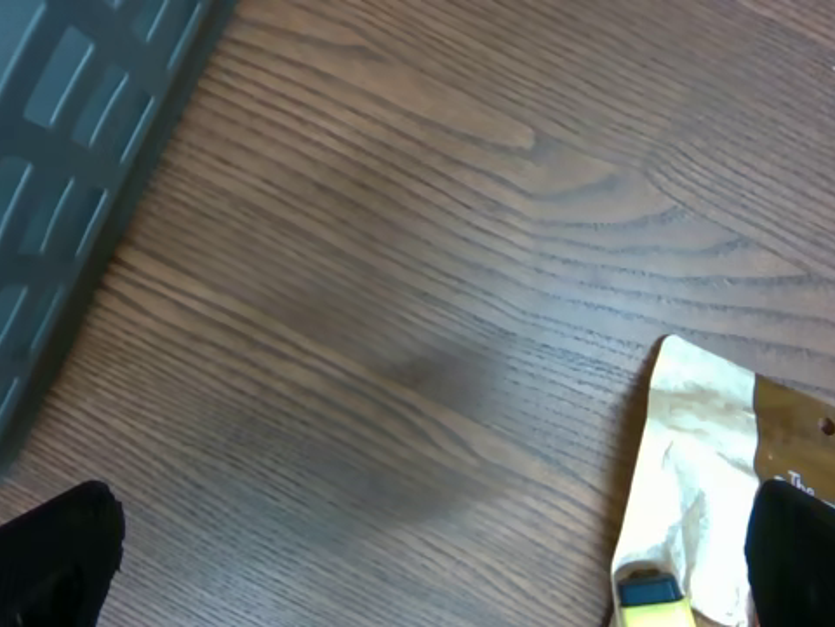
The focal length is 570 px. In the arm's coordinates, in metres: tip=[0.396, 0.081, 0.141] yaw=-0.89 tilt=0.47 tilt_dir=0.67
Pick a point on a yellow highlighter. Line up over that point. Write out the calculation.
Yellow highlighter: at (642, 600)
Spot straight below the gripper: (418, 400)
Offset right in the image ~ 0.086 m
Offset up in the image ~ -0.071 m
Image right, in the arm's axes = (cos(yaw), sin(yaw)) = (cos(-0.89), sin(-0.89)) = (0.629, -0.777)
Image up, in the arm's axes = (-sin(yaw), cos(yaw)) = (0.777, 0.629)
Move = offset right * image right + offset up * image up = 0.086 * (0.629, -0.777) + (-0.071) * (0.777, 0.629) = (-0.001, -0.111) m
New position = tip + move = (0.396, 0.081) + (-0.001, -0.111) = (0.395, -0.030) m
Length of the move = sqrt((-0.001)**2 + (-0.111)**2) = 0.111 m
Already lined up (within 0.02 m)? 0.111 >= 0.02, so no
